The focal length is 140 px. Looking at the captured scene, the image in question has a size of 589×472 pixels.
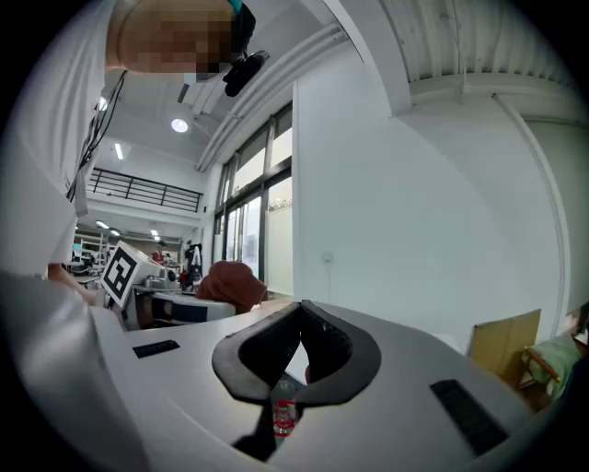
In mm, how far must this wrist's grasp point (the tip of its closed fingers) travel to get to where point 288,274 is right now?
1755

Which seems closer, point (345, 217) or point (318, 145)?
point (345, 217)

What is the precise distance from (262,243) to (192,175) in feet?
13.88

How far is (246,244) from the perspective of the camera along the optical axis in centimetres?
249.6

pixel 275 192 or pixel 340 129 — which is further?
pixel 275 192

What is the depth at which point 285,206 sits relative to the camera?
6.573ft

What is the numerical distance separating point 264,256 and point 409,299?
1860 millimetres

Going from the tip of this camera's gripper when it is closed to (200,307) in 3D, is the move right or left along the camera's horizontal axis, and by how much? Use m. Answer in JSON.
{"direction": "left", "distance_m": 0.106}

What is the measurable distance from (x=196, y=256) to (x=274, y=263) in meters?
2.71

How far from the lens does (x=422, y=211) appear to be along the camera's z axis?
0.70m

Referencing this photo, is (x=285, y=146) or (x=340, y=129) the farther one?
(x=285, y=146)

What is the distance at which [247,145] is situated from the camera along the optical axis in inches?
136.83

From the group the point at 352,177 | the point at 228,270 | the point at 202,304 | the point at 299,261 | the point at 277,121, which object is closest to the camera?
the point at 202,304

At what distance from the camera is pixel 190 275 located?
9.706 ft

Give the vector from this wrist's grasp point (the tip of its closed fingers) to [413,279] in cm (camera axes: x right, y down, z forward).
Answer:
(70.3, 22.9, 58.4)

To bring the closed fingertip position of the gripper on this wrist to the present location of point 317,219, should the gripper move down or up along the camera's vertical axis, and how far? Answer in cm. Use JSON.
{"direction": "up", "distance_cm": 17.6}

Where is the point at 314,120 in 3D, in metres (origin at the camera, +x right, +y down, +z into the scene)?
(0.172, -1.377, 1.410)

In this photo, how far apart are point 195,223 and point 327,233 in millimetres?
4753

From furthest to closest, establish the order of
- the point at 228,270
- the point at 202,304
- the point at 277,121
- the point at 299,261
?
1. the point at 277,121
2. the point at 299,261
3. the point at 228,270
4. the point at 202,304

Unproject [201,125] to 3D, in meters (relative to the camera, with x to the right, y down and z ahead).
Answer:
(-2.923, -3.187, 2.966)

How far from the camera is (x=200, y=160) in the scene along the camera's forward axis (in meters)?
3.83

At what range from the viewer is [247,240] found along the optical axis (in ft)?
8.24

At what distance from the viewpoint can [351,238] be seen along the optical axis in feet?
3.28

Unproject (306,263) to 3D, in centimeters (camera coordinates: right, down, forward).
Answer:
(5.3, 26.3, 122.5)

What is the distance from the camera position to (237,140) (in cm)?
339.8

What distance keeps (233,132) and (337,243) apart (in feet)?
13.57

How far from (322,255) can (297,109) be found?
2.12m
